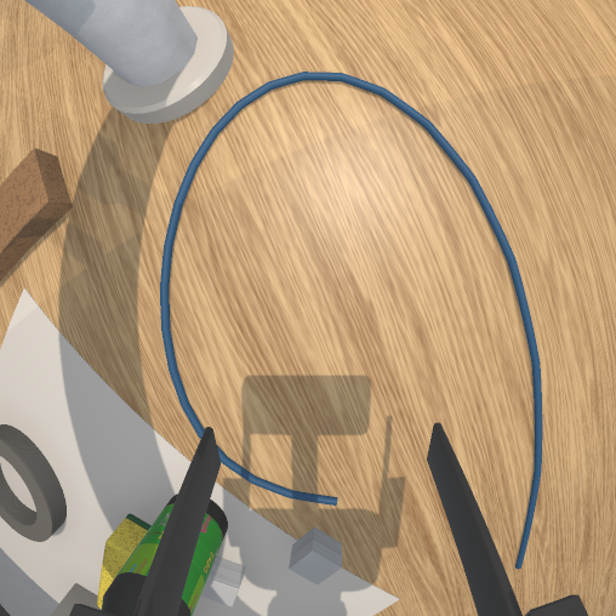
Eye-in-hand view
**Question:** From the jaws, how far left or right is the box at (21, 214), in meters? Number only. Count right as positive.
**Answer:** -0.202

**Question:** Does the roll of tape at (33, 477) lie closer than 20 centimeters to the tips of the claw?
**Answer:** No.

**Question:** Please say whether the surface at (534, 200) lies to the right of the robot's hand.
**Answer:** Yes.

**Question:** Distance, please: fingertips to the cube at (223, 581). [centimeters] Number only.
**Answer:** 17.6

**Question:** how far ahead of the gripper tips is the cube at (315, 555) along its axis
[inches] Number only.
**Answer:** 1.1

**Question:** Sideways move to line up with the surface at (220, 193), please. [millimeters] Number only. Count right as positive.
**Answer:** -59

